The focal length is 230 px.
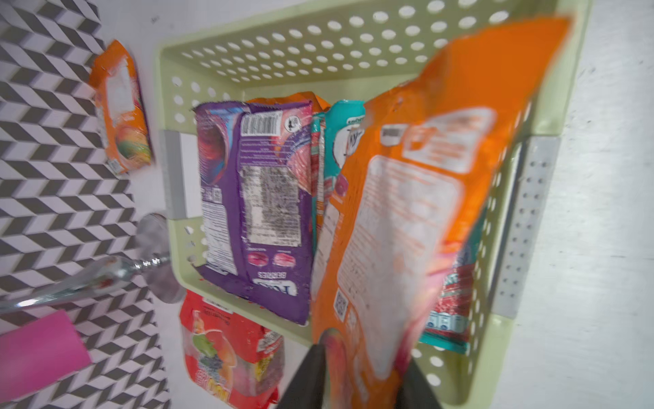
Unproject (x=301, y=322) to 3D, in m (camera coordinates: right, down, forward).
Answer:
(-0.034, 0.083, 0.190)

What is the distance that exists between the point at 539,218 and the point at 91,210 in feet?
1.99

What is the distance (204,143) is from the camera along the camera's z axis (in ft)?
0.67

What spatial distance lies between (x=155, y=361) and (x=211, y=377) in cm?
32.2

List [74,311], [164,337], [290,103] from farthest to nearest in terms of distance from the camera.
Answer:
1. [164,337]
2. [74,311]
3. [290,103]

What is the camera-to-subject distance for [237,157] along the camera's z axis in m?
0.19

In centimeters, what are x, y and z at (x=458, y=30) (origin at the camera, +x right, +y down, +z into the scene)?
(7.0, -10.5, 13.8)

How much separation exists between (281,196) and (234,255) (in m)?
0.07

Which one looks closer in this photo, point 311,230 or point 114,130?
point 311,230

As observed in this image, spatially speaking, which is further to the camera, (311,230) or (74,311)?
(74,311)

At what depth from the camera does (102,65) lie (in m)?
0.35

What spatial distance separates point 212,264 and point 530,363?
297 millimetres

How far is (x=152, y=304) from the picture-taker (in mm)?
483

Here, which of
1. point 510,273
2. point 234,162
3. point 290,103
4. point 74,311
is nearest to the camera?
point 510,273

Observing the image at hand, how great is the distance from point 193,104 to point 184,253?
0.15 m

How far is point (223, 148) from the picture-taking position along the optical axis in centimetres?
19.2

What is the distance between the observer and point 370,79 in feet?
0.67

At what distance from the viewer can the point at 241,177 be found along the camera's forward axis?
0.19m

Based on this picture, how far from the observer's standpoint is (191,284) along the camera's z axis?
23.9 cm

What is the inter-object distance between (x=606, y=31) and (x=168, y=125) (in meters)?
0.34

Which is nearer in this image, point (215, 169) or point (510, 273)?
point (510, 273)

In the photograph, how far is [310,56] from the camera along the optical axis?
183mm

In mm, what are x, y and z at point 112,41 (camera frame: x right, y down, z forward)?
(-336, -239, 335)
